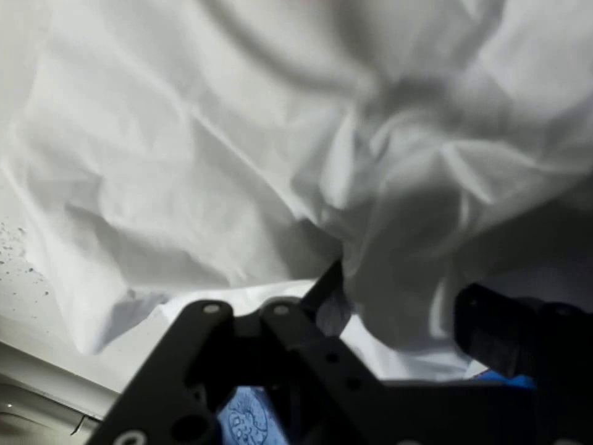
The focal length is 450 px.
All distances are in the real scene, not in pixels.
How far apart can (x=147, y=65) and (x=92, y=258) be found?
0.078 meters

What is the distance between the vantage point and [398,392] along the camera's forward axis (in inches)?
3.36

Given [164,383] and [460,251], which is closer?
[164,383]

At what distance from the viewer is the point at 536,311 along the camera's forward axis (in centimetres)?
12.2

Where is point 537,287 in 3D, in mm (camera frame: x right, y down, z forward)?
(81, 22, 151)

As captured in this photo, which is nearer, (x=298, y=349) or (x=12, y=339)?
(x=298, y=349)

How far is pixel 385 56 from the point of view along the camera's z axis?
4.86 inches

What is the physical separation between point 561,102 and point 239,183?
96 mm

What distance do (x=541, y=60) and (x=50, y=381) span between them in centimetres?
28.4

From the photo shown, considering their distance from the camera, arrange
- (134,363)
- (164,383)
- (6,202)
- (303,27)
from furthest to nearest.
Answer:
(134,363)
(6,202)
(303,27)
(164,383)

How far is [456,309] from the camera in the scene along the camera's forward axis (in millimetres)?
157

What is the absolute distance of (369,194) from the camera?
0.470 ft

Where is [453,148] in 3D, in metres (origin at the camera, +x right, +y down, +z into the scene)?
(0.046, -0.022, 0.132)

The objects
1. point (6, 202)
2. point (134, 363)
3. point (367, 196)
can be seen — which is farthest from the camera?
point (134, 363)

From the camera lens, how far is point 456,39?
0.118m

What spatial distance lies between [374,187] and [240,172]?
1.70 inches

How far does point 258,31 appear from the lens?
0.123 m

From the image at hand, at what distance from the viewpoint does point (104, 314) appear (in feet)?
0.580

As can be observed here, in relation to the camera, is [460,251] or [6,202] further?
[6,202]

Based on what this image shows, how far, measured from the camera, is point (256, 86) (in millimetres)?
132

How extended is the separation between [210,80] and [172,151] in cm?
2.7

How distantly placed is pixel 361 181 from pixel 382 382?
0.228 ft

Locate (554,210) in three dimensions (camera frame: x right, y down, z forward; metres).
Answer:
(0.078, -0.004, 0.136)
